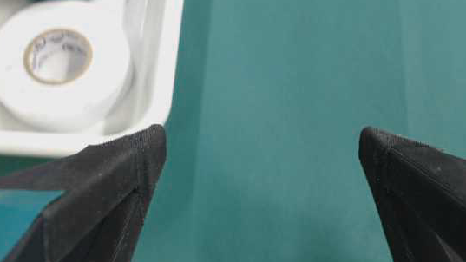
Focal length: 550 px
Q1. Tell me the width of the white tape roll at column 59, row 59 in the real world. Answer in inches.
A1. 3.0 inches

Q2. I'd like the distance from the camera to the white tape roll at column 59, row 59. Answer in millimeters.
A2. 321 millimeters

